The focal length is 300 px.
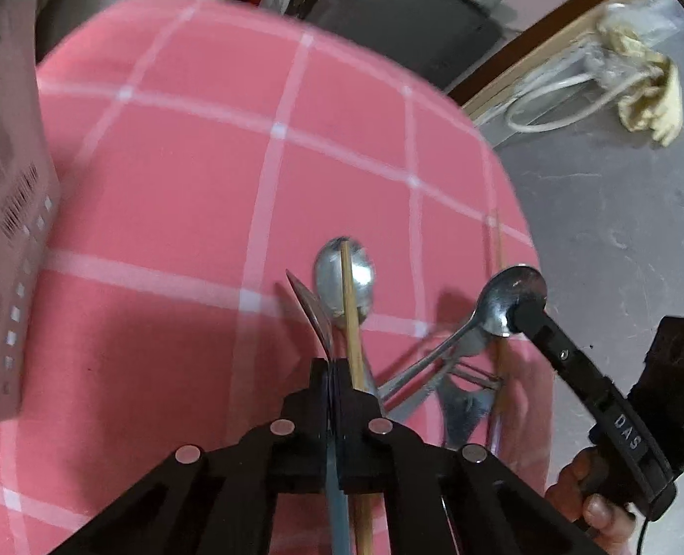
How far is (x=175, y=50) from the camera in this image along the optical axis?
13.4 centimetres

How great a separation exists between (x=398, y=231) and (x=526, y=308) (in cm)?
8.9

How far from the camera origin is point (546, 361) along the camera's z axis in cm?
22.4

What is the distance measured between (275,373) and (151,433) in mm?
58

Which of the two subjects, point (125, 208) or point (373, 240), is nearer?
point (125, 208)

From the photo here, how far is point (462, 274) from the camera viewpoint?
202mm

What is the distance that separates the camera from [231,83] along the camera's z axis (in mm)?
151

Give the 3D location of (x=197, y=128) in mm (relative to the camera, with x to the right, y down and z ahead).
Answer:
(-76, -81, 135)

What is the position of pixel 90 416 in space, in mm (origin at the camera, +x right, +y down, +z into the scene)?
(-92, 50, 73)

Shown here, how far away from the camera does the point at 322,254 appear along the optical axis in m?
0.146

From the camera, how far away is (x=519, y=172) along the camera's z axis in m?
0.678

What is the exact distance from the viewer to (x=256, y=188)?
5.67 inches

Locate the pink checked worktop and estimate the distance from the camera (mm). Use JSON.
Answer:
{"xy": [160, 193], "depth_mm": 117}

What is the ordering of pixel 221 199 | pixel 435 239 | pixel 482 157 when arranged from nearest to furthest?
pixel 221 199 < pixel 435 239 < pixel 482 157

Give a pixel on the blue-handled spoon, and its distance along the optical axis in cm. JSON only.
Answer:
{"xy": [337, 512], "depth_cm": 8.6}

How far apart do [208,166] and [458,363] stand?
176mm

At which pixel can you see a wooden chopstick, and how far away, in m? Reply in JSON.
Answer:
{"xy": [350, 320], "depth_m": 0.123}

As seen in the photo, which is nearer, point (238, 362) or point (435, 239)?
point (238, 362)

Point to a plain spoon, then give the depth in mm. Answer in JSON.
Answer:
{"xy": [333, 276], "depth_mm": 142}

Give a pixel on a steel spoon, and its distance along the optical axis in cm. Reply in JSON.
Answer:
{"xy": [505, 292], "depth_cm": 14.3}

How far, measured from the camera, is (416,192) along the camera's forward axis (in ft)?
0.667

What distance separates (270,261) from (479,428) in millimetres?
159
